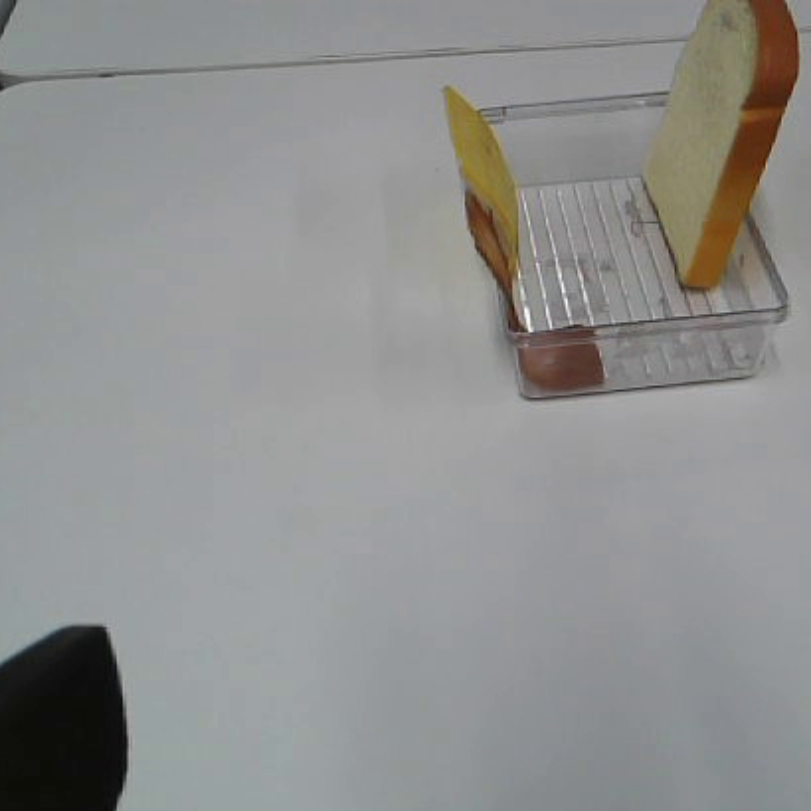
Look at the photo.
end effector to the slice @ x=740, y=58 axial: 39 centimetres
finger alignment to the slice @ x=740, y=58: right 11 centimetres; up 7 centimetres
